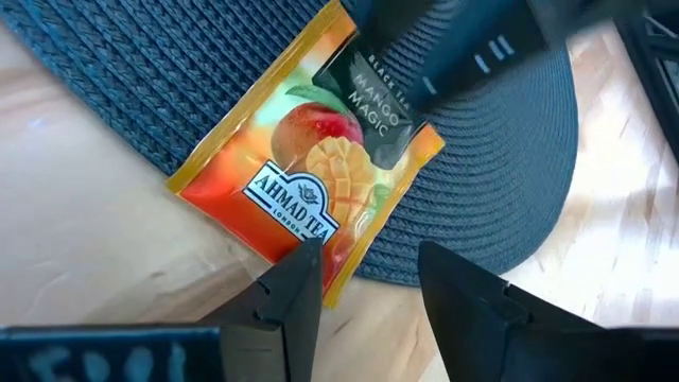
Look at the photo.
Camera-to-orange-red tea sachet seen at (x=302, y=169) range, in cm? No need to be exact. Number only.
10
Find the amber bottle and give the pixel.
can't see any amber bottle
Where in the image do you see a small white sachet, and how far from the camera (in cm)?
small white sachet not found
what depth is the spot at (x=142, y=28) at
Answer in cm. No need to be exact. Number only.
10
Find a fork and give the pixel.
not in this picture
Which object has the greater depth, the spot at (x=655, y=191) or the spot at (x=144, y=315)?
spot at (x=655, y=191)
